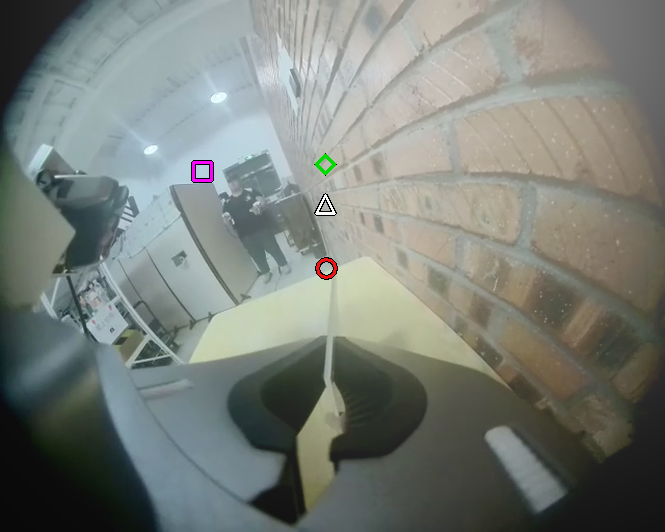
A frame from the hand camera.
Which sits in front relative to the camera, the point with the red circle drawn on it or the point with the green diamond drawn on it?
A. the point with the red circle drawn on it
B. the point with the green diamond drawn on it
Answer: B. the point with the green diamond drawn on it
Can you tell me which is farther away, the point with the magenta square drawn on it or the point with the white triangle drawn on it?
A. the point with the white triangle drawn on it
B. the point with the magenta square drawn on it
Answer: B. the point with the magenta square drawn on it
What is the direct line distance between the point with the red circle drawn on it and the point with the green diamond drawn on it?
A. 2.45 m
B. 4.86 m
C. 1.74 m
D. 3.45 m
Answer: C. 1.74 m
